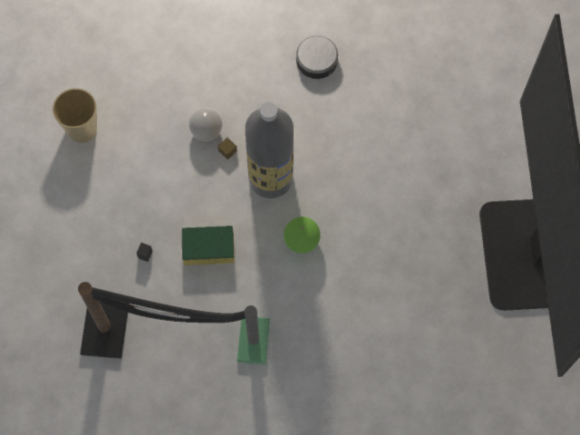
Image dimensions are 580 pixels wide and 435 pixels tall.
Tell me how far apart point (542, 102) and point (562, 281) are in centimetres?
31.9

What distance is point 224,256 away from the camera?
7.677 ft

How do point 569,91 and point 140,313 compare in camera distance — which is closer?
point 569,91

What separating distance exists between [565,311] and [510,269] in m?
0.277

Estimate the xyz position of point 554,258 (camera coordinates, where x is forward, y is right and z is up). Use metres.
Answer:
(2.154, 0.460, -0.072)

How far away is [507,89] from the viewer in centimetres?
250.8

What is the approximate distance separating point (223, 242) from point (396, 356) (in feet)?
1.281

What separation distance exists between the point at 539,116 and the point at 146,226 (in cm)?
77.6

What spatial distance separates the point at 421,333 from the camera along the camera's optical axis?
2329 millimetres

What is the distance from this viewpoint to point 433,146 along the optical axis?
246.3 cm

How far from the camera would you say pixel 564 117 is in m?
2.029

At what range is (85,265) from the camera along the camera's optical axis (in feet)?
7.791

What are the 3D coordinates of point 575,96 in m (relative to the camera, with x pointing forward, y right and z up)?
(2.503, 0.578, 0.245)

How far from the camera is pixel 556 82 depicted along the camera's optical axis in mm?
2065

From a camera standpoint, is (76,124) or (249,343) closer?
(249,343)

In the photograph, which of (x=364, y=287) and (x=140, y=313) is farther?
(x=364, y=287)

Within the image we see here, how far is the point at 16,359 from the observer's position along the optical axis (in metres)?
2.310
